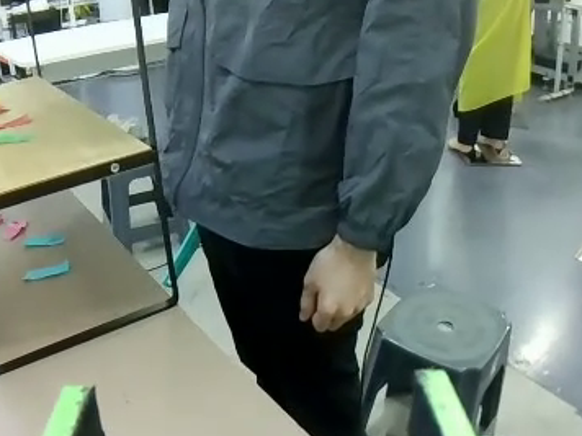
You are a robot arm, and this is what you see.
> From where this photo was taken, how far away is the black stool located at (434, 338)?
I'd say 124.1 cm.
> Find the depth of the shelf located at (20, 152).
The camera is 49.3 cm from the shelf located at (20, 152).
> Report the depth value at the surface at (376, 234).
Maybe 58.2 cm.
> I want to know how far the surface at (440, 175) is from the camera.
Roughly 295.6 cm.
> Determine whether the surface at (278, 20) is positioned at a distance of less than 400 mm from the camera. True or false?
false
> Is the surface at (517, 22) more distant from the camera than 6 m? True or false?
false
